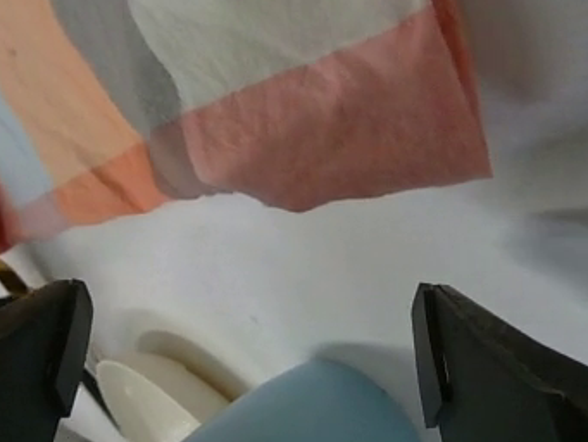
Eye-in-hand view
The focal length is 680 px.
(1) Pixel (414, 266) — depth? Answer in cm. A rough figure will do. Leave out the unit.
Solution: 19
(2) Please compare pixel (421, 425) and pixel (571, 375) and say which is nearer to the camera.
Solution: pixel (571, 375)
(3) Which is nearer to us in this shot, pixel (47, 140) or pixel (500, 171)?
Solution: pixel (500, 171)
(4) Guess how far pixel (121, 342) is from the lens. Answer in cm. A rough figure will do. Leave out the unit.
Solution: 45
(5) Give me the range from the camera to pixel (342, 128). Answer in cm. A rough figure will do. Leave out the unit.
Solution: 15
(6) Pixel (414, 266) is how far from pixel (121, 342)? Answer in cm. A rough figure will do. Leave out the unit.
Solution: 31
(7) how far is it pixel (500, 171) to pixel (571, 375)
Answer in cm. A rough figure will do. Leave out the unit.
Solution: 6
(8) From pixel (47, 140), how far is pixel (421, 425)? Answer in cm. A rough figure will do. Leave out the unit.
Solution: 21
